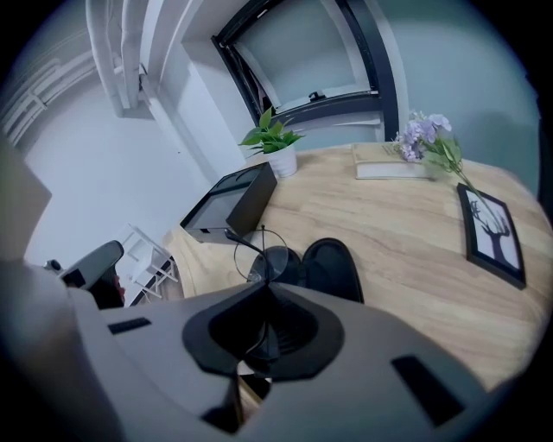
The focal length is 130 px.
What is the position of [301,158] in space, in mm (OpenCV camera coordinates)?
(129, -264, 515)

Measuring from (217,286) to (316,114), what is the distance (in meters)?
0.989

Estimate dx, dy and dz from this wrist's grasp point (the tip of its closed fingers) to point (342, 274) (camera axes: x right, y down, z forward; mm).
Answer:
(90, 9, 27)

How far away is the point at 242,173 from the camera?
1.330ft

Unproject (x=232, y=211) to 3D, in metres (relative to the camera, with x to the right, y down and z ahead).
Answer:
(-0.073, -0.016, 0.241)

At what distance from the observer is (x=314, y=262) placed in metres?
0.171

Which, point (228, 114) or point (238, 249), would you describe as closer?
point (238, 249)

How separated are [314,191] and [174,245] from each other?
0.526 metres

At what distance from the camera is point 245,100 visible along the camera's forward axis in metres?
0.795

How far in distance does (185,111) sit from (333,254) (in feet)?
5.348

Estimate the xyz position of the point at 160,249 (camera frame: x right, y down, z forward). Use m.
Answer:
(-1.539, 0.412, 1.482)

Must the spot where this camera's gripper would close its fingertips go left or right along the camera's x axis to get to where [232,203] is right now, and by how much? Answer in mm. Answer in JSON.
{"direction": "left", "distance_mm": 88}

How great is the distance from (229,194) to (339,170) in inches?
12.91

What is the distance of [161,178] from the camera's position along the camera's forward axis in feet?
4.326

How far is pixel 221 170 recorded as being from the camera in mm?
1354

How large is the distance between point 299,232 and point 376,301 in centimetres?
16.7

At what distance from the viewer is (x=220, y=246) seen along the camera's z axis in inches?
12.33

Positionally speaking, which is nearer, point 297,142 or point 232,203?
point 232,203

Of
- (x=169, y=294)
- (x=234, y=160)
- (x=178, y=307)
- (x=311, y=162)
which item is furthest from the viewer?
(x=169, y=294)

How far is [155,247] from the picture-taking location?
1401 millimetres

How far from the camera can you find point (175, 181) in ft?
4.776

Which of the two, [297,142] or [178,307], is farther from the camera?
[297,142]

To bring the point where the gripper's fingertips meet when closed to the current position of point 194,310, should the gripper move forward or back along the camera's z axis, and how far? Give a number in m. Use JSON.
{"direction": "back", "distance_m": 0.048}

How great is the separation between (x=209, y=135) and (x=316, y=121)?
90.5cm

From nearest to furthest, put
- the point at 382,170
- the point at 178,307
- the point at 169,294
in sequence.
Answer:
the point at 178,307 → the point at 382,170 → the point at 169,294

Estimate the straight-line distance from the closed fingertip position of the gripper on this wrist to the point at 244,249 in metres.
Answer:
0.176

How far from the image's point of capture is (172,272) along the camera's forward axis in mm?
1407
